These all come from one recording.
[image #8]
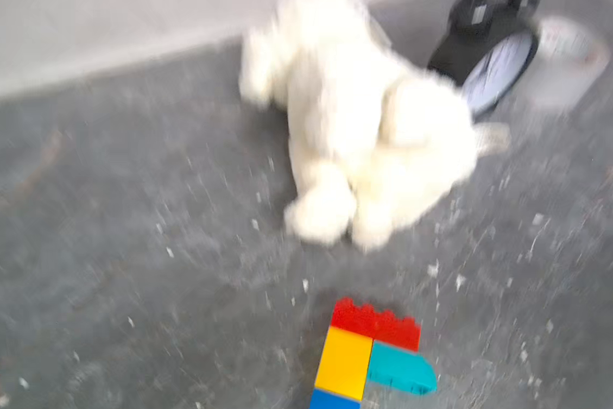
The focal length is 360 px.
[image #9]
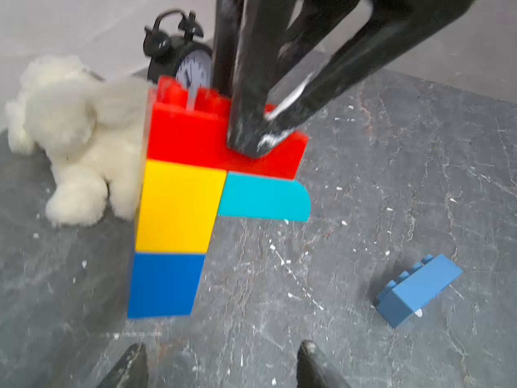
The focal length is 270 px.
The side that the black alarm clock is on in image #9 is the left.
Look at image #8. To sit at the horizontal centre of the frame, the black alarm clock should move left.
